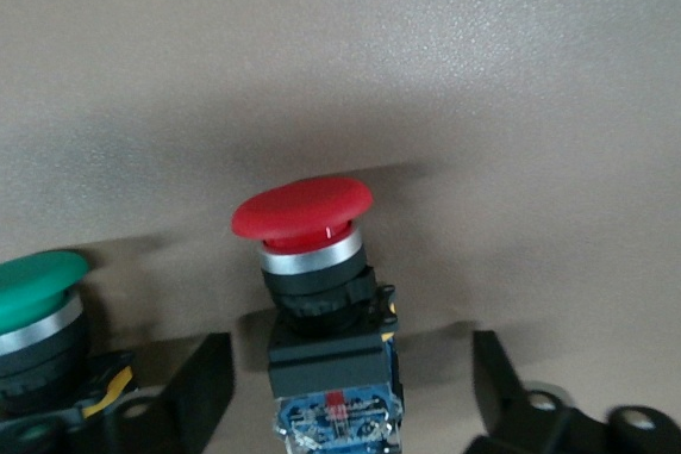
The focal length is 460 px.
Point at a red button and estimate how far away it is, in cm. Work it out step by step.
Position in the image: (304, 216)
Edges: (241, 235), (371, 195)
Size in the image = sqrt((371 - 241)^2 + (235 - 195)^2) = 136 px
Real size ≈ 3.7 cm
Distance = focal length * real size / size in the image = 460 * 3.7 / 136 = 12.5 cm
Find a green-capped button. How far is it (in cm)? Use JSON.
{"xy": [35, 281], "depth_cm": 12.9}
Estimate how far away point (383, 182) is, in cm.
14.8
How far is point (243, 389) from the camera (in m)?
0.16
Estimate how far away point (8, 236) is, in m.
0.15
